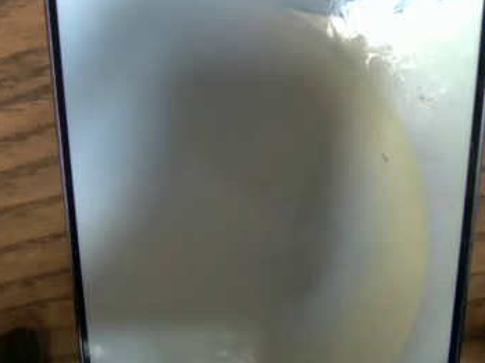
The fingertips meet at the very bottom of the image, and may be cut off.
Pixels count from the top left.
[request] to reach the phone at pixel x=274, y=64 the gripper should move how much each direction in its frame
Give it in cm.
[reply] 0.3 cm to the right; 5.7 cm up; 1.2 cm forward
